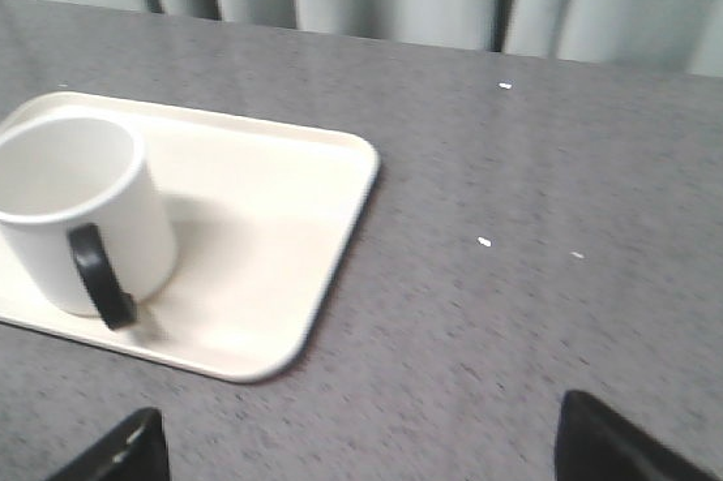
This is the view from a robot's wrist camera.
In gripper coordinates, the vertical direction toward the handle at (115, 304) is down.
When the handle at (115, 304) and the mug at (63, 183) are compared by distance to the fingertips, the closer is the handle.
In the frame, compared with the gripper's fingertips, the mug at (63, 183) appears higher.
